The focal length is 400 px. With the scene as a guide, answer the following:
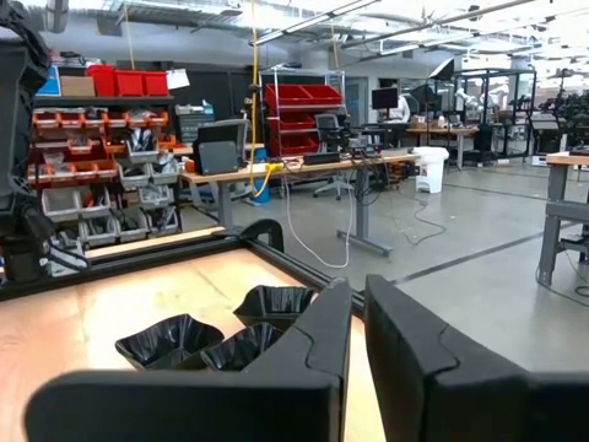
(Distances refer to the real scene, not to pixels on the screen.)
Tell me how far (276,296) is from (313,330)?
1.468ft

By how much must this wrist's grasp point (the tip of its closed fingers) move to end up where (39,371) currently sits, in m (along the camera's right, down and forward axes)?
(-0.288, 0.142, 0.324)

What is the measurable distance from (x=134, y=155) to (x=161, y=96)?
0.35 m

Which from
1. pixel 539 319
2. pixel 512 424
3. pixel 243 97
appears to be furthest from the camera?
pixel 243 97

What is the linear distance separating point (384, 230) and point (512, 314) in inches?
62.18

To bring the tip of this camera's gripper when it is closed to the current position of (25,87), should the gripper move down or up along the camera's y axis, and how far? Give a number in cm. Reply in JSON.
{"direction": "up", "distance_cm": 23.0}

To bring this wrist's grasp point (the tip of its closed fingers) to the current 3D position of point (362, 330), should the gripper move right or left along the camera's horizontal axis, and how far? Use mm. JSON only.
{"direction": "right", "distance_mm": 66}

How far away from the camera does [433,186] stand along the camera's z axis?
4.55 m

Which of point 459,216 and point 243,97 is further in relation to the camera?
point 243,97

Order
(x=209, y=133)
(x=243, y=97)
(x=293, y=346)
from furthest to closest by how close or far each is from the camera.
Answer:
(x=243, y=97), (x=209, y=133), (x=293, y=346)

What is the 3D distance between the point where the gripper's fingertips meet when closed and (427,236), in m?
3.38

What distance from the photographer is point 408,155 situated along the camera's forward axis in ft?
10.43

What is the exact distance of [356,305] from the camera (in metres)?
0.11

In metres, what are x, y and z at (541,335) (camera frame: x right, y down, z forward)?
(1.214, 0.563, 1.862)

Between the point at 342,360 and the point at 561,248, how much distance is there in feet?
9.37

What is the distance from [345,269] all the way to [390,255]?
413 millimetres

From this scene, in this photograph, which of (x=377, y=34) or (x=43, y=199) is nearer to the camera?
(x=43, y=199)

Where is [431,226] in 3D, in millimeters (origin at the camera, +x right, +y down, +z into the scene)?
(1252, 50, 3551)

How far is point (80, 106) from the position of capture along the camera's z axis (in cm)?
205.6

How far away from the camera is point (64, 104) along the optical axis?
6.589 ft

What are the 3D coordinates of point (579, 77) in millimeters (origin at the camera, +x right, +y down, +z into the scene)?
(3668, -1839, 4860)

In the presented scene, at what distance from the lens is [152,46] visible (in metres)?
4.75

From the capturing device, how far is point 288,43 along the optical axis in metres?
5.22

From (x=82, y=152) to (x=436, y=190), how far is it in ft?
12.32

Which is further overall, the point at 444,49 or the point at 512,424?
the point at 444,49

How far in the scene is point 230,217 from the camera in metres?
2.79

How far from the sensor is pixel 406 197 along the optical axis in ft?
15.34
